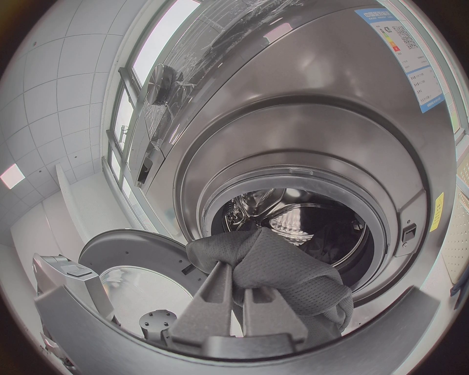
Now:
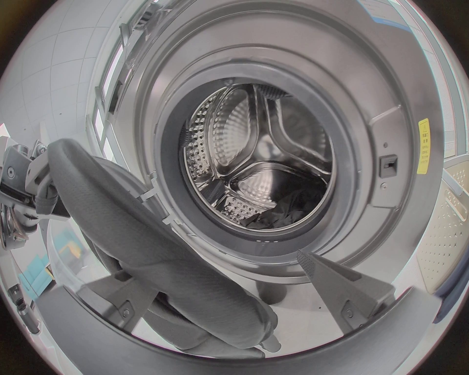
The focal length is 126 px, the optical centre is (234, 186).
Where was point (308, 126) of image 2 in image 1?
hidden
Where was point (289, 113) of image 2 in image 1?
hidden
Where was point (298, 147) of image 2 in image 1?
hidden
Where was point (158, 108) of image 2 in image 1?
[204, 195]
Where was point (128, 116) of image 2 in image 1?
[165, 192]
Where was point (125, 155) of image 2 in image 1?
[163, 220]
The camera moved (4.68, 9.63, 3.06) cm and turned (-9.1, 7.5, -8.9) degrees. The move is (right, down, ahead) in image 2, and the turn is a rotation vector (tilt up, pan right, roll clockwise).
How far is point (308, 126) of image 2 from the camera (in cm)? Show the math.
In image 1: hidden, so can't triangulate
Depth by eye ≈ 32.2 cm
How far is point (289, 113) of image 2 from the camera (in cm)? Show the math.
In image 1: hidden, so can't triangulate
Depth by eye ≈ 32.5 cm
